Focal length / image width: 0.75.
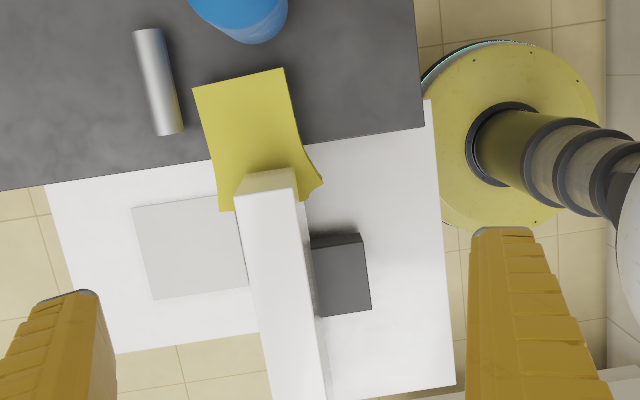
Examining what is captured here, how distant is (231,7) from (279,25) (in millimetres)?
132

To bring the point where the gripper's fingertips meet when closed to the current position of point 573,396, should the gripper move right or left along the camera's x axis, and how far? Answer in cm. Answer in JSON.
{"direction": "right", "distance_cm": 5.0}

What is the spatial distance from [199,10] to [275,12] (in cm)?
5.9

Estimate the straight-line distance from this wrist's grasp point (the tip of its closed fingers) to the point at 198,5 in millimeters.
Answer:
247

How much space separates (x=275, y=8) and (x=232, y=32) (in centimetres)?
4.0

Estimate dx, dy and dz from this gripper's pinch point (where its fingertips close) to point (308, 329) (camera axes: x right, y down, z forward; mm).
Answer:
(0, 82, 264)

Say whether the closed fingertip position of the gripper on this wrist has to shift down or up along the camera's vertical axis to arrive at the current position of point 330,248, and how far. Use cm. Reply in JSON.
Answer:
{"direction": "down", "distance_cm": 3.1}

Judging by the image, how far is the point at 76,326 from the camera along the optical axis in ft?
0.434

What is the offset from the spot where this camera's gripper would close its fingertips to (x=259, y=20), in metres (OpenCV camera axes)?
(-0.033, -0.160, 0.181)

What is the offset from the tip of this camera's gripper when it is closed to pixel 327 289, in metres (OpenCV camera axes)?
(0.020, 0.087, 0.483)

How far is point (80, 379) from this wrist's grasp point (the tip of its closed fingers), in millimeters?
72

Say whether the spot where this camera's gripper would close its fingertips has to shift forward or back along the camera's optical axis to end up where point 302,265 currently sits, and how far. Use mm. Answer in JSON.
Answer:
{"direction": "forward", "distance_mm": 250}

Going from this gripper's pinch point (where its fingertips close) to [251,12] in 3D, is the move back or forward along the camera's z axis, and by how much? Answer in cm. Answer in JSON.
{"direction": "forward", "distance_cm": 16.9}

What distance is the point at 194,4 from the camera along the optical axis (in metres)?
0.336

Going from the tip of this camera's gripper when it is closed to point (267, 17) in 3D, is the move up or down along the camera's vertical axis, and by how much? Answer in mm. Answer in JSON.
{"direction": "up", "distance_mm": 164}

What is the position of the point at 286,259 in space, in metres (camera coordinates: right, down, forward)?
(-0.028, 0.050, 0.413)

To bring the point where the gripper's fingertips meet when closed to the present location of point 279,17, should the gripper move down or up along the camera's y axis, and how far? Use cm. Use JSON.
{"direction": "up", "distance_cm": 18.6}

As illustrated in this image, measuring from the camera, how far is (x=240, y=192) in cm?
40.7

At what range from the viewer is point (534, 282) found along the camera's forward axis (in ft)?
0.378

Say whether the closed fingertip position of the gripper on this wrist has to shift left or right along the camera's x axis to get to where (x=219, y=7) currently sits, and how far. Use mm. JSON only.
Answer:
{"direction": "left", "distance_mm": 57}
